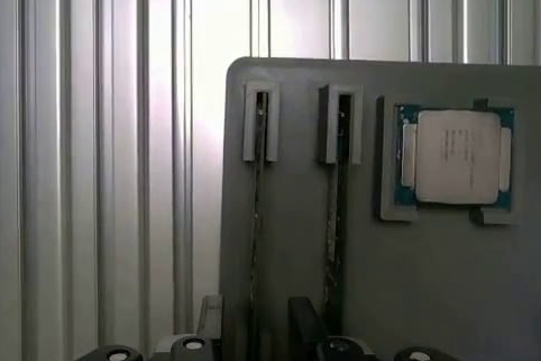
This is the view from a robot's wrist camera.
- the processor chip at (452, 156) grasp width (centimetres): 4
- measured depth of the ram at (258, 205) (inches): 8
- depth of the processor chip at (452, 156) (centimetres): 20
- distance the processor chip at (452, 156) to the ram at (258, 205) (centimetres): 9
